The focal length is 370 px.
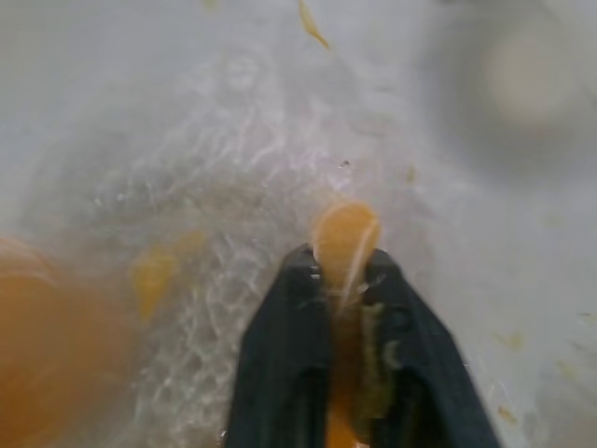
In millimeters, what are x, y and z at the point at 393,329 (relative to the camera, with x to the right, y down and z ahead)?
(18, 20, 70)

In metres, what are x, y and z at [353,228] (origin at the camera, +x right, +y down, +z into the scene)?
(0.015, 0.001, 0.100)

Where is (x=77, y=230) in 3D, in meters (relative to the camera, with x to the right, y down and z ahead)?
(-0.059, 0.002, 0.099)

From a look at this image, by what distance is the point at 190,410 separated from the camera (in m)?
0.091

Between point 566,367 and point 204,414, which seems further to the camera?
point 566,367

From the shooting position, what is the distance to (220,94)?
0.108m

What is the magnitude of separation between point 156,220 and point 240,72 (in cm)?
5.0

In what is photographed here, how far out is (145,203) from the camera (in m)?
0.102

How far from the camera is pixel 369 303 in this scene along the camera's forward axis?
0.249ft

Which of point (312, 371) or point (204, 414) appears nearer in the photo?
point (312, 371)

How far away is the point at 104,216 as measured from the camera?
0.330ft

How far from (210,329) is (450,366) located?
5.8 cm

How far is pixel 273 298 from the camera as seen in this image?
0.078m

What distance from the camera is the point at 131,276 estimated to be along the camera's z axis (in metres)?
0.096

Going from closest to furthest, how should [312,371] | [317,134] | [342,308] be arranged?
1. [312,371]
2. [342,308]
3. [317,134]

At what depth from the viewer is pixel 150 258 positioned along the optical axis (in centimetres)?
9.8

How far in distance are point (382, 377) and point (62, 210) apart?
0.090 meters

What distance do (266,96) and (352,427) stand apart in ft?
0.295

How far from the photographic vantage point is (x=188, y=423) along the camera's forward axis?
9.0cm

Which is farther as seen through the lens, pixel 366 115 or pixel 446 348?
pixel 366 115

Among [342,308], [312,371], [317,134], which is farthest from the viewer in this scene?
[317,134]

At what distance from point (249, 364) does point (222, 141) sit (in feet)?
0.214

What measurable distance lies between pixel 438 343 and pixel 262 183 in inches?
2.48
